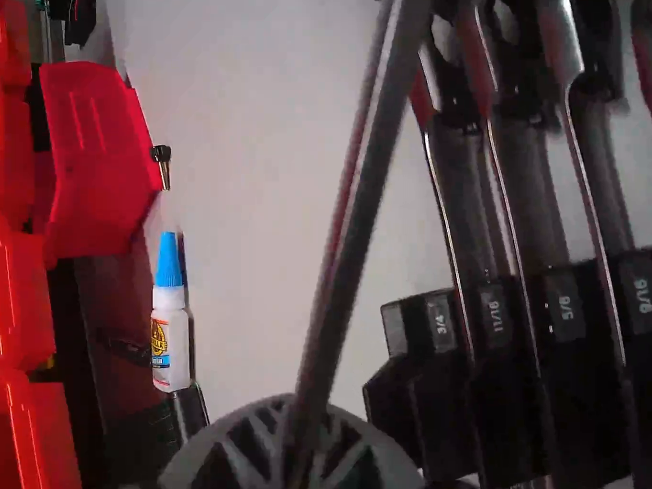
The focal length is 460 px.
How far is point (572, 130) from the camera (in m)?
0.109
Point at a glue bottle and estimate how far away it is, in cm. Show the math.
Location: (169, 318)
Opposite edges: (167, 231), (171, 391)
Apparent span = √((171 - 167)² + (391 - 231)²) = 160 px
Physical span ≈ 10.8 cm
Depth = focal length · physical span / apparent span = 460 · 10.8 / 160 = 31.1 cm
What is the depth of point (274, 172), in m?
0.233
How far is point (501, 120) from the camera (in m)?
0.125
